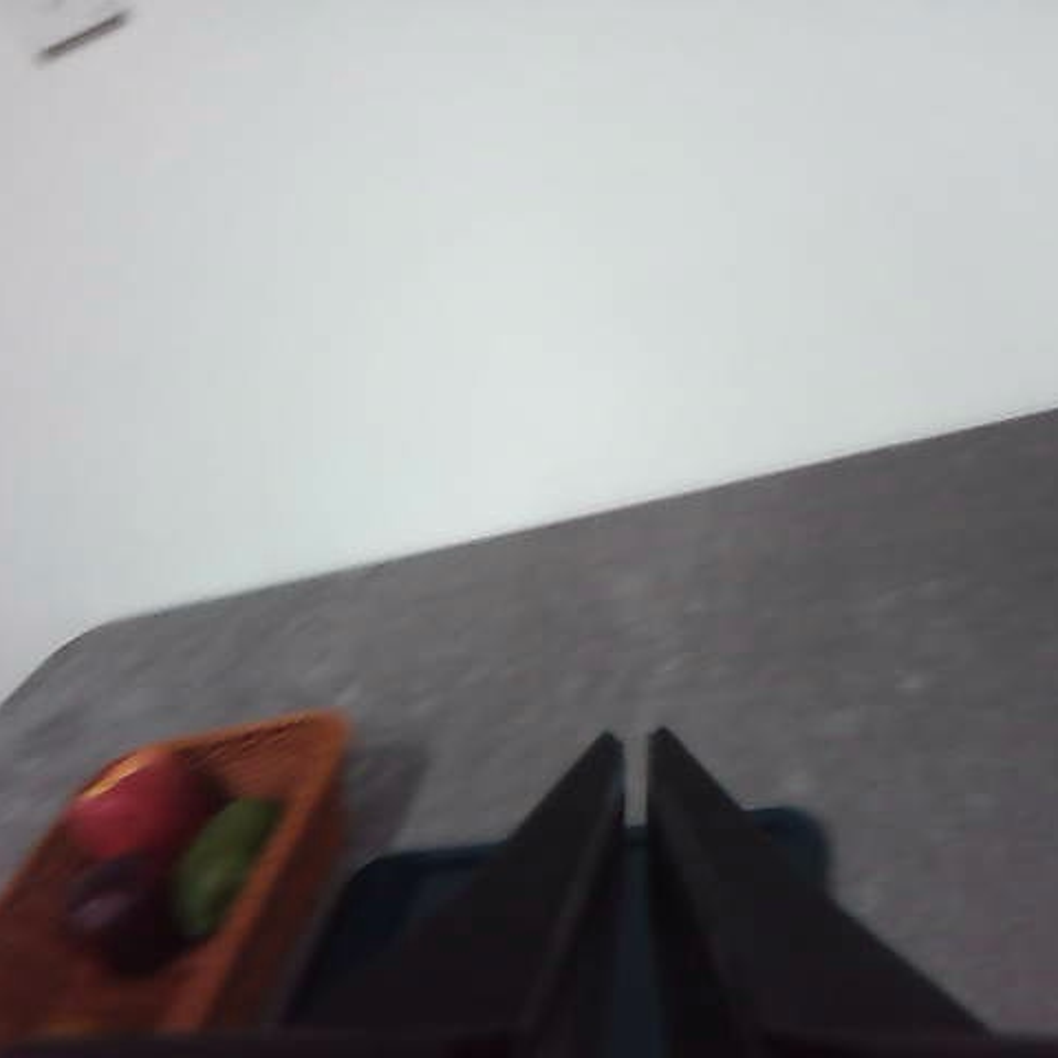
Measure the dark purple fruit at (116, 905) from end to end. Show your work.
Physical span ≈ 5.9 cm
Edges: (105, 863), (136, 973)
Span in the image = √((136 − 105)² + (973 − 863)²) = 114 px
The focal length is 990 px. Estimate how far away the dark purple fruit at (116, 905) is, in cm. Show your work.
Distance = focal length × physical span ÷ span in the image = 990 × 5.9 ÷ 114 = 51.2 cm
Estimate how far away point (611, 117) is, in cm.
68.4
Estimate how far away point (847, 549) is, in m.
0.667
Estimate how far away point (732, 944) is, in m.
0.077
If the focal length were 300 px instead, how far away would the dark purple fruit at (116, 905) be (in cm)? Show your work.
Distance = focal length × physical span ÷ span in the image = 300 × 5.9 ÷ 114 = 15.5 cm
